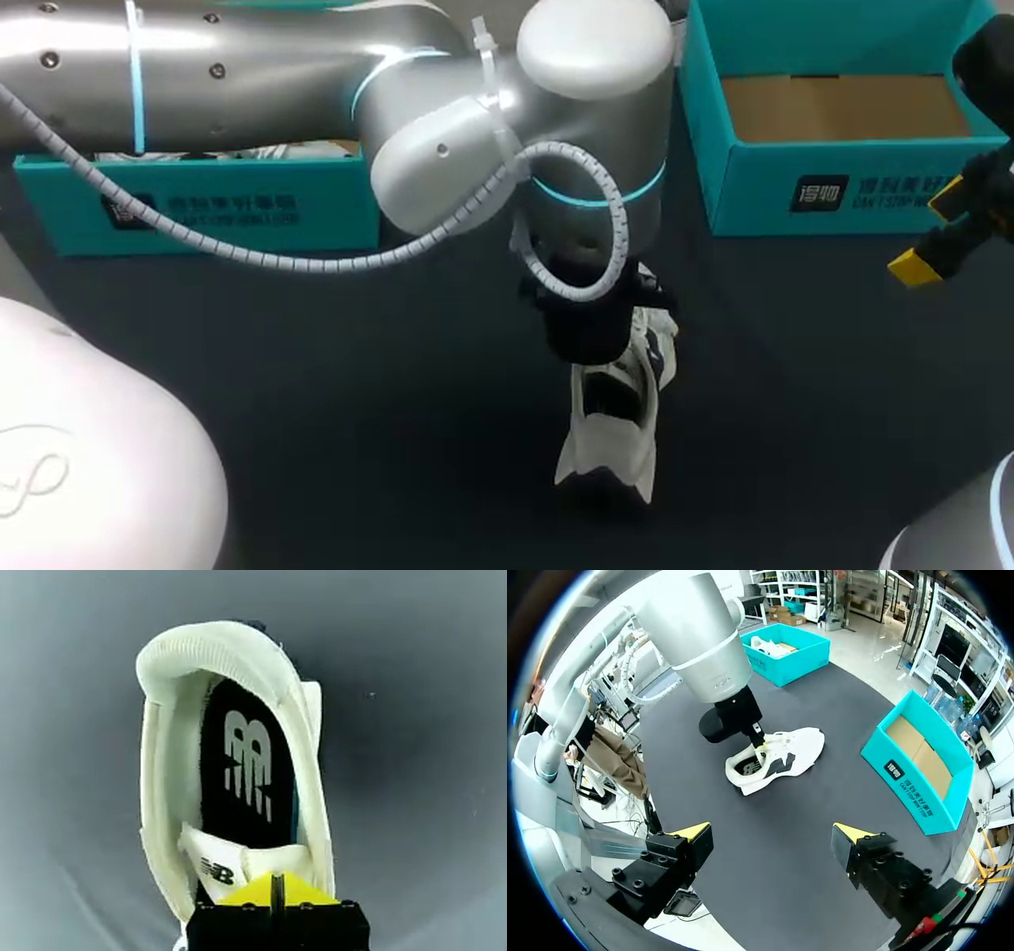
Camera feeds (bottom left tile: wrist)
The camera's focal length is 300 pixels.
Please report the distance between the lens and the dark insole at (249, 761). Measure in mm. I'd estimate 157 millimetres.
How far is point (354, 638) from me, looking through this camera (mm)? Point (354, 638) sits about 183 millimetres away.
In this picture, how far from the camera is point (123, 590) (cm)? Approximately 20.3 centimetres.
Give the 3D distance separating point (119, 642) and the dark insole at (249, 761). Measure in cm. It comes to 15.2 centimetres.
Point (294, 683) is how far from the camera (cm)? Somewhere near 10.1 centimetres.
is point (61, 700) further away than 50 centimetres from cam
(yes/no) no
